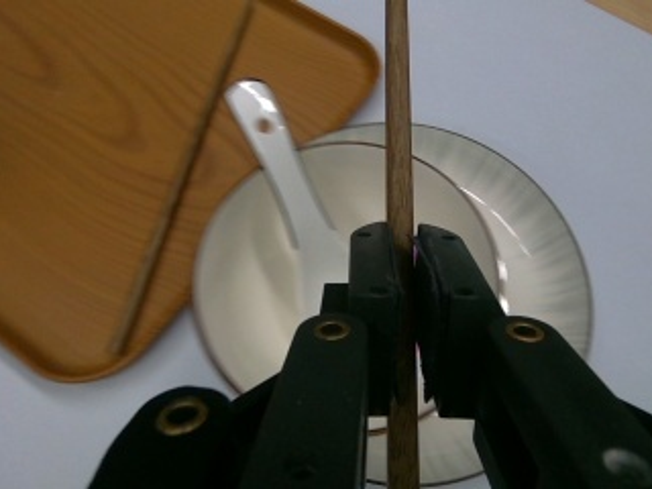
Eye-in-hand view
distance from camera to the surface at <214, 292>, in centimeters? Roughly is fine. about 16 centimeters
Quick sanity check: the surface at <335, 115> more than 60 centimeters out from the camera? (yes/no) no
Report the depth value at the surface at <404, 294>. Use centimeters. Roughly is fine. about 10 centimeters
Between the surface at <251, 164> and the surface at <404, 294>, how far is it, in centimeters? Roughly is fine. about 19 centimeters
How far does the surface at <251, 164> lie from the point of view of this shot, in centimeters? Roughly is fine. about 27 centimeters
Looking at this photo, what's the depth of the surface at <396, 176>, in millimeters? about 111 millimeters
